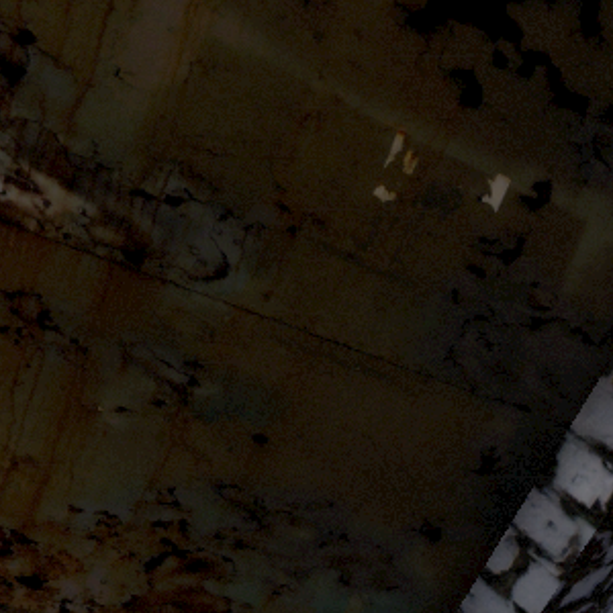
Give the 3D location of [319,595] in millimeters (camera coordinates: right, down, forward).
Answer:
(60, 1218, 2661)

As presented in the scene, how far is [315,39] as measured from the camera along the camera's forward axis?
78.3 inches

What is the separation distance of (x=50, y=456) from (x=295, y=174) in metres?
1.31

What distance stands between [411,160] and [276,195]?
1.46ft

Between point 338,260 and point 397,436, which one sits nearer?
point 338,260

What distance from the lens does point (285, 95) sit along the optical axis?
6.66 ft

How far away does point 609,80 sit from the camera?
209cm

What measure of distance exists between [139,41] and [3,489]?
1.59 meters

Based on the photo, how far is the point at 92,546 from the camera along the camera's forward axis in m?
2.48

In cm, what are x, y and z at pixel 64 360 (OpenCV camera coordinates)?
(-80, 19, 224)

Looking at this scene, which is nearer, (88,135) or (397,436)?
(88,135)

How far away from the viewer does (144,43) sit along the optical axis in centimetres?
196

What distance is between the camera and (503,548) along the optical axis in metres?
2.63

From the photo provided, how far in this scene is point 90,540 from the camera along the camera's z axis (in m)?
2.48

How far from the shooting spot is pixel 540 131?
2124 millimetres

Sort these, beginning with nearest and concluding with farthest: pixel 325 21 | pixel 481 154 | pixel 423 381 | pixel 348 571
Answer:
1. pixel 325 21
2. pixel 481 154
3. pixel 423 381
4. pixel 348 571

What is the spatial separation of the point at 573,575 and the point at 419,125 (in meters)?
1.82

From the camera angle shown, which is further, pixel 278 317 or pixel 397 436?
pixel 397 436

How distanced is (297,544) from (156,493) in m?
0.60

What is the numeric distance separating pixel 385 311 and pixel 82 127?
1108mm

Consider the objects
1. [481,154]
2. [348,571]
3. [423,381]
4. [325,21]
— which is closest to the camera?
[325,21]

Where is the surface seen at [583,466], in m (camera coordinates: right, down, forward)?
(1.08, 0.63, 2.43)

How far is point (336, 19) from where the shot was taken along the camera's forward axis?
1975mm
